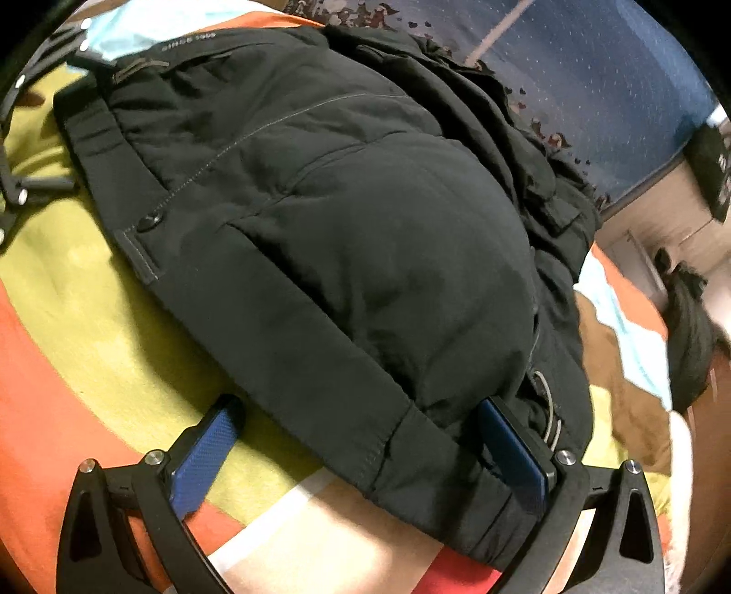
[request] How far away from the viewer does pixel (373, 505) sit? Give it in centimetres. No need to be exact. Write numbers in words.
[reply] Nine centimetres
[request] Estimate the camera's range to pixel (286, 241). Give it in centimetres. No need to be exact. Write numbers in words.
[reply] Ten centimetres
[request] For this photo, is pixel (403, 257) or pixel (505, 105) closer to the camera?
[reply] Pixel (403, 257)
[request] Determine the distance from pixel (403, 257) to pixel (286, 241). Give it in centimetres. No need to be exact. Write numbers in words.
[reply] Four centimetres
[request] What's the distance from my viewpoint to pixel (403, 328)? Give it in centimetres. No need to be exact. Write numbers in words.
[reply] Ten centimetres
